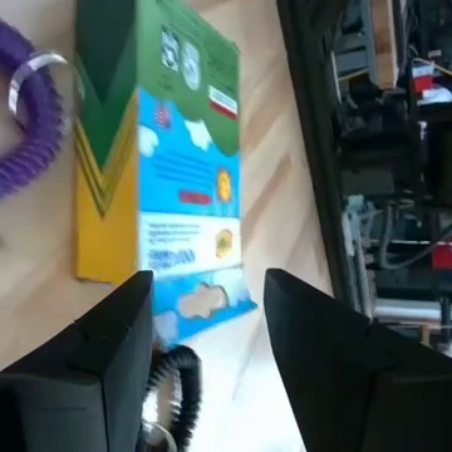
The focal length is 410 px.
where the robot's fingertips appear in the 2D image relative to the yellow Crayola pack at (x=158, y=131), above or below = Below
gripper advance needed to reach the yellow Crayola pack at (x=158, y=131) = 3.5 cm
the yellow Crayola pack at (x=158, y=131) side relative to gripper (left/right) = Left
